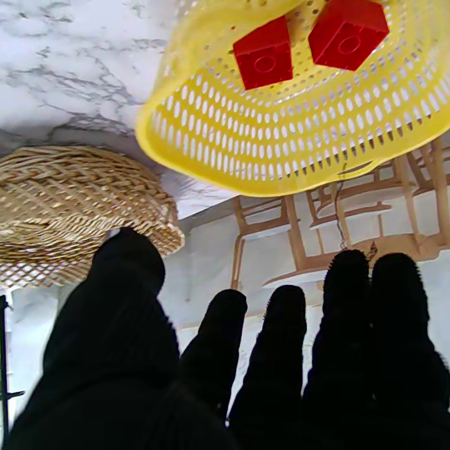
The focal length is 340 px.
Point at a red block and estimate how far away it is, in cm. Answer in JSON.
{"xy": [349, 32], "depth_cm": 18.6}
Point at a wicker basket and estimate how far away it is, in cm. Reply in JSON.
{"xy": [27, 232], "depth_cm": 42.9}
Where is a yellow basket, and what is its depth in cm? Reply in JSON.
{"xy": [288, 136], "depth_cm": 27.2}
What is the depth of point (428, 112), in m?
0.221
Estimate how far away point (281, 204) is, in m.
0.735
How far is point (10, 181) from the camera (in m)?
0.254
